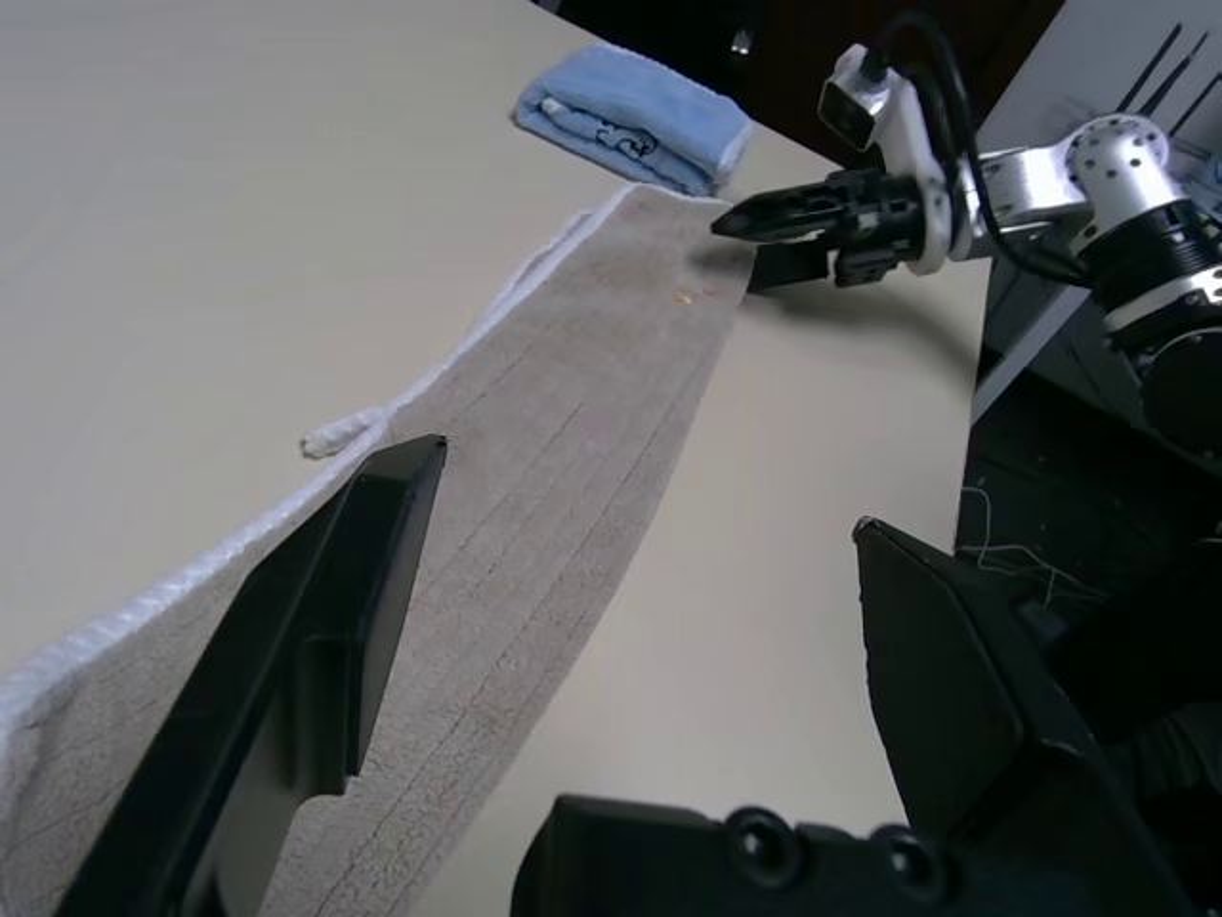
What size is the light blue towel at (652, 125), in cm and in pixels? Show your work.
Real size ≈ 13.2 cm
Endpoints: (544, 73), (735, 165)
Size in pixels = √((735 − 544)² + (165 − 73)²) = 212 px
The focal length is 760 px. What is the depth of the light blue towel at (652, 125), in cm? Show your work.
Distance from the camera = focal length × real size / size in pixels = 760 × 13.2 / 212 = 47.3 cm
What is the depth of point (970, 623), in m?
0.093
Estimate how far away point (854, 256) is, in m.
0.407
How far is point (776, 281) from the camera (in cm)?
43.5
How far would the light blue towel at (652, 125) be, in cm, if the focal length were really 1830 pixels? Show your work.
Distance from the camera = focal length × real size / size in pixels = 1830 × 13.2 / 212 = 113.9 cm
